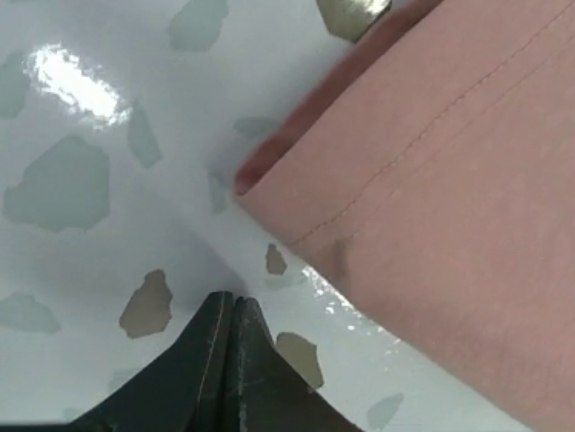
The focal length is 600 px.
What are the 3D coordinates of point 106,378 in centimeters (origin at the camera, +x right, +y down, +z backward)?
(-4.8, 4.3, -15.8)

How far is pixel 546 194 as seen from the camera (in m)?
0.144

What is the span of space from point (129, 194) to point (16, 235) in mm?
30

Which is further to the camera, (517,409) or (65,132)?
(517,409)

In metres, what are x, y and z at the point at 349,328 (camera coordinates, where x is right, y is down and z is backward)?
(0.016, 0.029, -0.158)

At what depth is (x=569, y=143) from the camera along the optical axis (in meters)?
0.139

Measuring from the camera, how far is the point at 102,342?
0.153 metres

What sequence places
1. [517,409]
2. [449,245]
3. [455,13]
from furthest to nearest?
[517,409] > [449,245] > [455,13]

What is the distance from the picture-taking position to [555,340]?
160 millimetres

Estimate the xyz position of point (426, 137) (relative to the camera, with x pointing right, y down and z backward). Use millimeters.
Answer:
(31, -18, -136)

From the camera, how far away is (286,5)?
0.125 metres

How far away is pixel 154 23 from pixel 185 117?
0.021 meters

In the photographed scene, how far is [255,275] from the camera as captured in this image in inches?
5.88

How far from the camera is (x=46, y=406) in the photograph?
160 millimetres

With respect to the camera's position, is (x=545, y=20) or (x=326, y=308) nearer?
(x=545, y=20)

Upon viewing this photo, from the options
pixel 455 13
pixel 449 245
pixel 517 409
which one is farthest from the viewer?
pixel 517 409

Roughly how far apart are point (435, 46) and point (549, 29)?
2.5 centimetres

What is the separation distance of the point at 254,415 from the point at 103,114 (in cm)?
8.0

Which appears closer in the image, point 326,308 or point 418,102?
point 418,102

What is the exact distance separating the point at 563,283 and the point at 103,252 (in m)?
0.115

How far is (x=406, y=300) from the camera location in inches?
5.99

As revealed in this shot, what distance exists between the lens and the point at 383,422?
0.561 ft

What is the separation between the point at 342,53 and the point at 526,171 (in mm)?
52
